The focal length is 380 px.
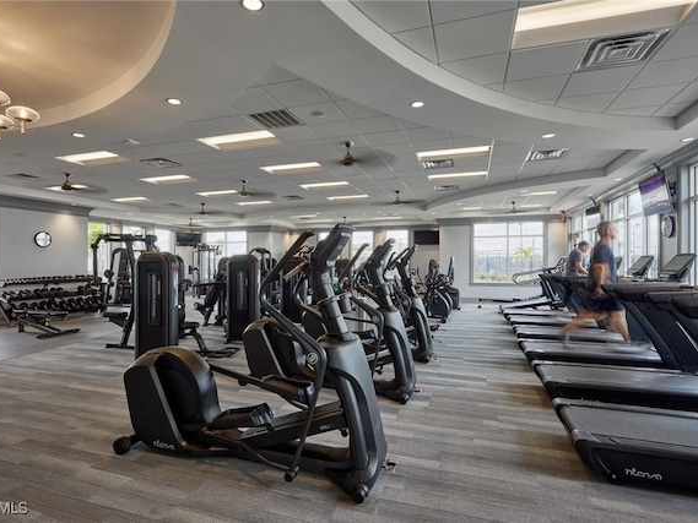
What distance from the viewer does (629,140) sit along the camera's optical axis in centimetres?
513

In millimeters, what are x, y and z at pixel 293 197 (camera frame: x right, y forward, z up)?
(-1471, 10103, 1684)

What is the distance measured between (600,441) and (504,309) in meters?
7.19

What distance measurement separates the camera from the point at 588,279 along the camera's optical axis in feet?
15.6

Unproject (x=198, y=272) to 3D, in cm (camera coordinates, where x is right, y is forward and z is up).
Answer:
(-556, 1393, -41)

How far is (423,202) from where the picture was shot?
442 inches

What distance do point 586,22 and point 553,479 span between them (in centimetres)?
324

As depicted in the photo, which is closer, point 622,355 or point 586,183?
point 622,355

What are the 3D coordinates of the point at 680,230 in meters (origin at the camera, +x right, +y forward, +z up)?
(4.76, 5.70, 0.44)

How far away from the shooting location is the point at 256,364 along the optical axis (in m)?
3.74

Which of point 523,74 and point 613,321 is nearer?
point 523,74

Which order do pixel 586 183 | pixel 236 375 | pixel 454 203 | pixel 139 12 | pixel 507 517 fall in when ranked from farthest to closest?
pixel 454 203 > pixel 586 183 > pixel 139 12 > pixel 236 375 > pixel 507 517

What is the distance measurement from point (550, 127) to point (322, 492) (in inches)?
185

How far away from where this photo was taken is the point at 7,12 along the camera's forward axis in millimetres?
2808

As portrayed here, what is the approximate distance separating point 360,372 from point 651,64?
12.4ft

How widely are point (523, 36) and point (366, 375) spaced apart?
2927 mm

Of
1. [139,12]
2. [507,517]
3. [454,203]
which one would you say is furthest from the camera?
[454,203]

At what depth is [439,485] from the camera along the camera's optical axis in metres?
2.18

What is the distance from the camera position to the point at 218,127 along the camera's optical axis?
16.1ft

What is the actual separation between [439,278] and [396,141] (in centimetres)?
410

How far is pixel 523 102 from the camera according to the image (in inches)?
170

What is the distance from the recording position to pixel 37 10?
110 inches

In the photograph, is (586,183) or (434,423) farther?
(586,183)
